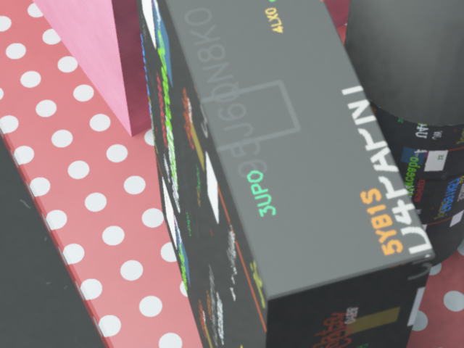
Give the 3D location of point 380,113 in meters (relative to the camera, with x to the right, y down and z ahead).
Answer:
(0.072, -0.029, 0.546)

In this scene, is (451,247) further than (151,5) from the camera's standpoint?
Yes

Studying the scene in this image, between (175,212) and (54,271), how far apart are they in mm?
813

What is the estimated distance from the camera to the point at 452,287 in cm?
66.4

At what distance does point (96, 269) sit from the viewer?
0.672 metres

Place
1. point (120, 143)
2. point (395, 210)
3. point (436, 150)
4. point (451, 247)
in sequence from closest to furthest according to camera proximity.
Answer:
1. point (395, 210)
2. point (436, 150)
3. point (451, 247)
4. point (120, 143)

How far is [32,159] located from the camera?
0.713 meters

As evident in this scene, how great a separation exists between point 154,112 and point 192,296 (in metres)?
0.112

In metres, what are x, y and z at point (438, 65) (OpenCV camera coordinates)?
(0.091, -0.048, 0.499)

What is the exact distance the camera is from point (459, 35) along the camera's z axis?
0.480 meters

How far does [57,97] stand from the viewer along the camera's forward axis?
738 mm

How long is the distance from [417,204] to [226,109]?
23.4 centimetres

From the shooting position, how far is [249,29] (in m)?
0.410

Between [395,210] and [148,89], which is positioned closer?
[395,210]

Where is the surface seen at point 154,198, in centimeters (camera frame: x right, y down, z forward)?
(-4.8, 1.5, 69.7)

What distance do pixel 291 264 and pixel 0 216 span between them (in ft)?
3.656

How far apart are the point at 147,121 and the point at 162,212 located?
0.214 ft

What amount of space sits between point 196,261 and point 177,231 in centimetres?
6.6

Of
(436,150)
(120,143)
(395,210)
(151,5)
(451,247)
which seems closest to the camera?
(395,210)

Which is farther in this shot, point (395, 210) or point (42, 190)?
point (42, 190)

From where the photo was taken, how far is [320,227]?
1.204ft

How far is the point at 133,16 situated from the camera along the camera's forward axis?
2.065 ft

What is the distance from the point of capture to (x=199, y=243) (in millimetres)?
520
